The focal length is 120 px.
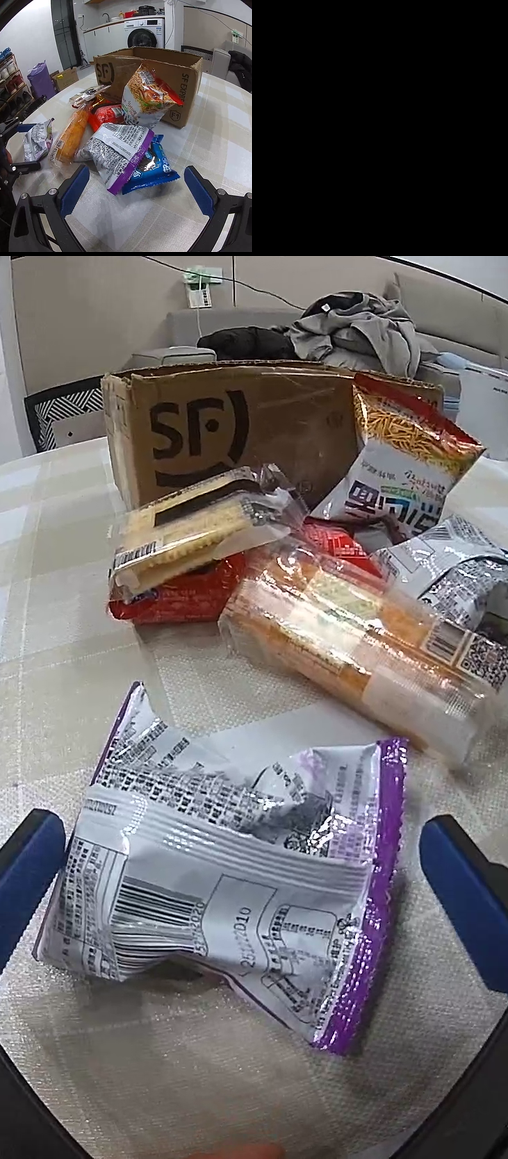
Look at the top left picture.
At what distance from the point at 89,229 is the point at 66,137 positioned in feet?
0.39

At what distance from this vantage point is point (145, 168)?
0.377 feet

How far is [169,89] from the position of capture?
4.61 inches

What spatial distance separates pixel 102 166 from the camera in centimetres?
10.5

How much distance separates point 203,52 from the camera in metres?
1.52

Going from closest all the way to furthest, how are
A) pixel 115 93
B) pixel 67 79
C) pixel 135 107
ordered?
pixel 135 107
pixel 115 93
pixel 67 79

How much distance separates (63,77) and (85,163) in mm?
1622

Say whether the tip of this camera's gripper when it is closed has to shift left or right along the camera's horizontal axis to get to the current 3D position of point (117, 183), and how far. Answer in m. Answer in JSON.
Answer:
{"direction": "left", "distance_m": 0.021}

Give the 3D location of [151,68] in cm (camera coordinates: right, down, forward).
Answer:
(3.3, -8.1, 14.9)

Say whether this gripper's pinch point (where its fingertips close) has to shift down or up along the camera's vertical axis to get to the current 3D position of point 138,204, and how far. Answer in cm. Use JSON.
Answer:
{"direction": "down", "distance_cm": 4.1}

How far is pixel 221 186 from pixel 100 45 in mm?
2900

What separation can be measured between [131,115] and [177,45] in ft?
6.63

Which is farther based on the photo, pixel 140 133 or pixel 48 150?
pixel 48 150

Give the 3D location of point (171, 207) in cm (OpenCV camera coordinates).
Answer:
(4.9, 8.9, 10.0)

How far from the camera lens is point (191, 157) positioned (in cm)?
14.2

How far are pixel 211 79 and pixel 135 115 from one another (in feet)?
1.32

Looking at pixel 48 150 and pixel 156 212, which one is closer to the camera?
pixel 156 212

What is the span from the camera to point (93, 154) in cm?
11.1

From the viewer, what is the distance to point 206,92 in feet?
0.87

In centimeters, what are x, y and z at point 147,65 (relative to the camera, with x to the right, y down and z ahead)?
(2.8, -8.5, 14.9)

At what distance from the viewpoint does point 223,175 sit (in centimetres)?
11.1

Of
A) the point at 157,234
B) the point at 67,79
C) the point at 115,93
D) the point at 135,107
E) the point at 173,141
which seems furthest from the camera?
the point at 67,79

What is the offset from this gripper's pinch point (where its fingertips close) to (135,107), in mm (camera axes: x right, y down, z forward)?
(-2, -67, 11)

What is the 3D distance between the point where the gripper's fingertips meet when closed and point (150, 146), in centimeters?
2.7

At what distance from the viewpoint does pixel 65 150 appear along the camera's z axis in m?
0.14

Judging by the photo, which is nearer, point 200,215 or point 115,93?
point 200,215

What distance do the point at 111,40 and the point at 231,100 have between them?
7.998 feet
